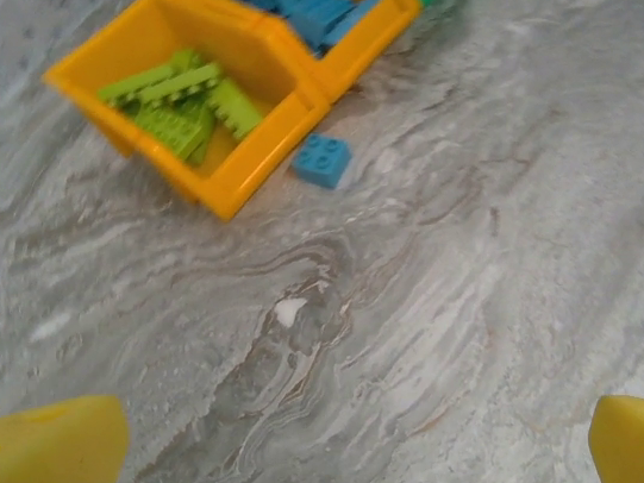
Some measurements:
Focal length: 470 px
What's the extra depth of the point at <204, 130> beyond the point at <588, 224> in centimeters? Reply in plain English.
The camera's distance to the point at <204, 130> is greater than its distance to the point at <588, 224> by 9.2 centimetres.
What's the extra depth of the orange bin near <250, 169> beyond the point at <420, 334> in centimeters? Reply in plain English.
The camera's distance to the orange bin near <250, 169> is greater than its distance to the point at <420, 334> by 4.6 centimetres.
What's the extra depth of the point at <518, 69> beyond the point at <492, 227> in centimeters? Reply in plain English.
The camera's distance to the point at <518, 69> is greater than its distance to the point at <492, 227> by 6.1 centimetres.
Can you measure the point at <518, 69> to the orange bin near <250, 169> in centimeters? Reply in plain English.
In the real scene, the point at <518, 69> and the orange bin near <250, 169> are separated by 22.7 centimetres, point to point.
Please tell me the depth of the point at <637, 123> as seen from the camera. Report lengths in centimeters. Reply in plain English.
The camera sees the point at <637, 123> at a depth of 31.5 centimetres.
